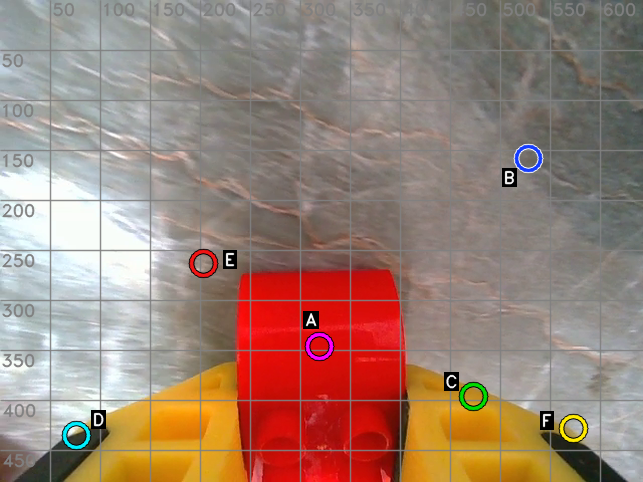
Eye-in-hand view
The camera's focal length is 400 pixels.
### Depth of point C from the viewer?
Roughly 7.4 centimetres.

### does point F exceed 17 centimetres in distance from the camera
nope

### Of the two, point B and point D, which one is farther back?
Point B is further away.

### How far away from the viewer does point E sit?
Somewhere near 8.3 centimetres.

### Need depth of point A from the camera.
It's 7.1 centimetres away.

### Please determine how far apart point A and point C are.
Straight line: 3.1 centimetres.

